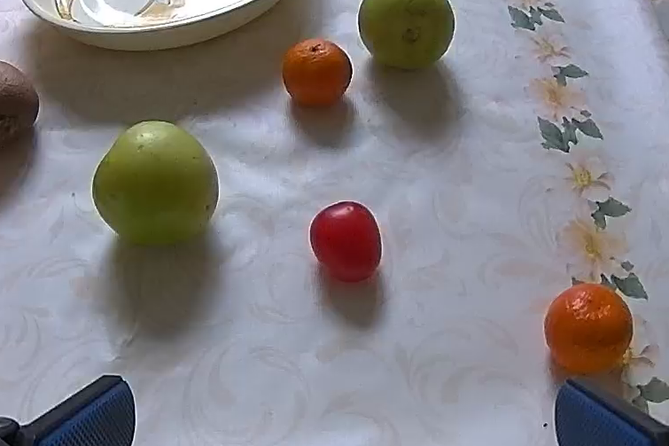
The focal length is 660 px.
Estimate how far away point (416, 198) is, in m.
0.315
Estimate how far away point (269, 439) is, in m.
0.249
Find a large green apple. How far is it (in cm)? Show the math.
Pixel: (155, 183)
Edges: (123, 239), (192, 135)
Apparent span = sqrt((192 - 123)^2 + (239 - 135)^2) = 125 px
Physical span ≈ 5.5 cm
Distance from the camera = focal length * physical span / apparent span = 660 * 5.5 / 125 = 29.0 cm
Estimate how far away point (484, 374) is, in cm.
26.6
